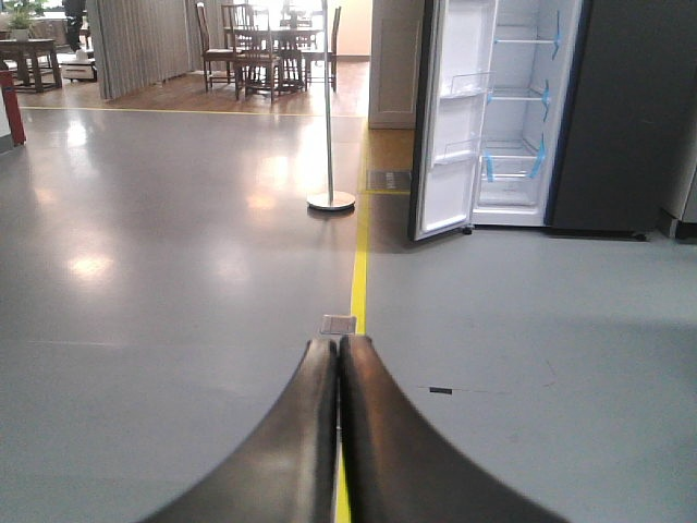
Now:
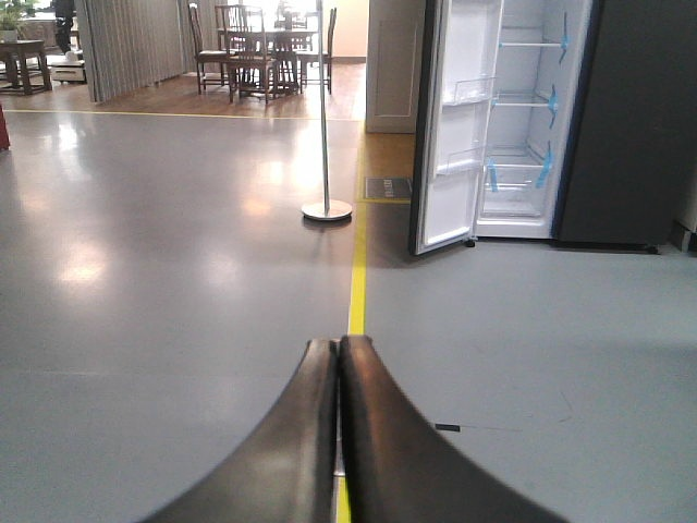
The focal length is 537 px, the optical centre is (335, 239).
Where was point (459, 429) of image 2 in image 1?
[451, 392]
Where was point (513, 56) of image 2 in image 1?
[508, 52]
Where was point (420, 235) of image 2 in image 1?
[419, 222]
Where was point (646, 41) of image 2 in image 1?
[633, 38]
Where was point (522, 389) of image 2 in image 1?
[511, 358]
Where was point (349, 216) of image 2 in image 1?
[352, 206]
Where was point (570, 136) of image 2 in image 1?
[561, 128]
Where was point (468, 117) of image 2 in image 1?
[465, 109]
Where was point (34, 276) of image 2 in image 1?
[55, 259]
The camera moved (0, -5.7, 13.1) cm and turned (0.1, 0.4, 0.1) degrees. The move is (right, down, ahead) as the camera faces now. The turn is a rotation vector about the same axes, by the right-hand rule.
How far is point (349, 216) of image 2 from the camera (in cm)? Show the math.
Same point in image 1: (352, 206)
Lens distortion: small
Corrected for the turn = (352, 206) rotated by (-0.1, -0.4, -0.1) degrees = (348, 207)
Parallax in y = 207 − 216 = -9 px, too small to triangulate
Depth ≈ 281.4 cm
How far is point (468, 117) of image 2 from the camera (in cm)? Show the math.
Same point in image 1: (465, 109)
Lens distortion: small
Corrected for the turn = (465, 109) rotated by (-0.1, -0.4, -0.1) degrees = (461, 110)
Parallax in x = 461 − 468 = -7 px, too small to triangulate
Depth ≈ 214.2 cm
